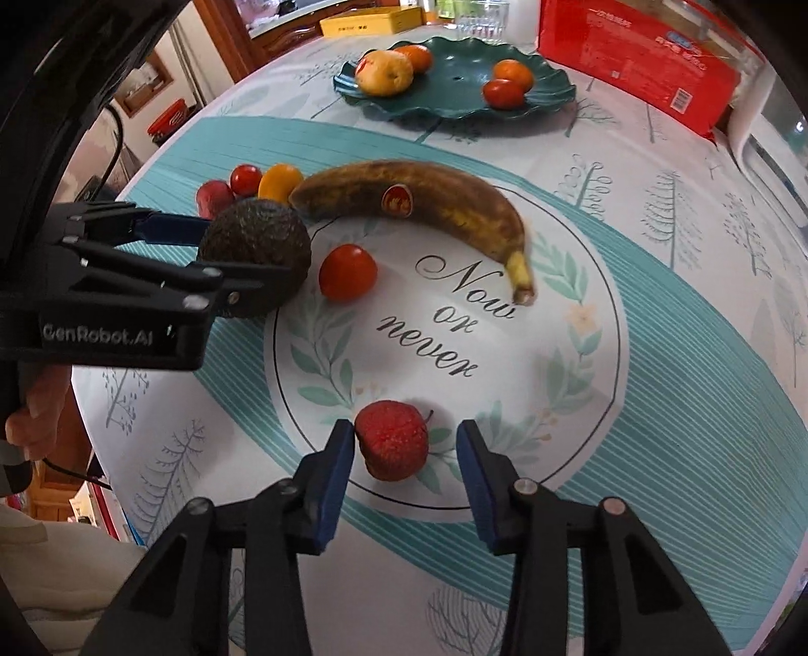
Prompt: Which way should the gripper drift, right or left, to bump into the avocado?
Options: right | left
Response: left

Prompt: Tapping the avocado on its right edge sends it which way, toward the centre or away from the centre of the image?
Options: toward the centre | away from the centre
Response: away from the centre

